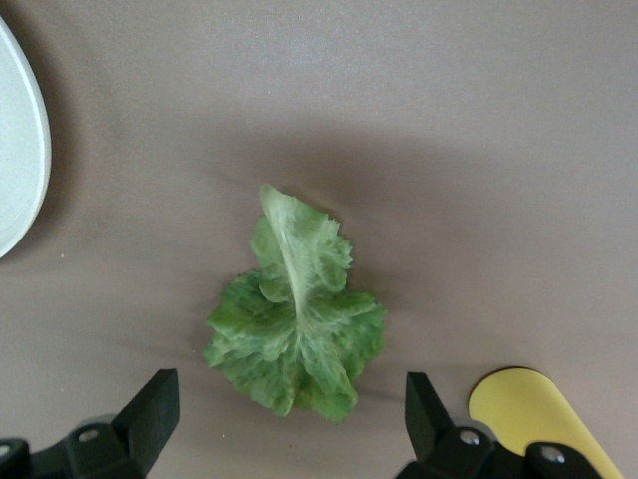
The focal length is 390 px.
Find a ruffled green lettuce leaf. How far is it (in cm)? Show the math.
Position in the image: (296, 323)
Edges: (231, 283), (382, 344)
Size in pixels = sqrt((382 - 231)^2 + (344 - 283)^2) = 163 px
Real size: about 11.2 cm
Distance from the camera = focal length * real size / size in pixels = 390 * 11.2 / 163 = 26.8 cm
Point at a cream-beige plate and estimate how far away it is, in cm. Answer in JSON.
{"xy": [15, 150], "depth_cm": 22.9}
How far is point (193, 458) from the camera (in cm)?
32.0
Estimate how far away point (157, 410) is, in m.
0.129
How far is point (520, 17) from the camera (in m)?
0.196
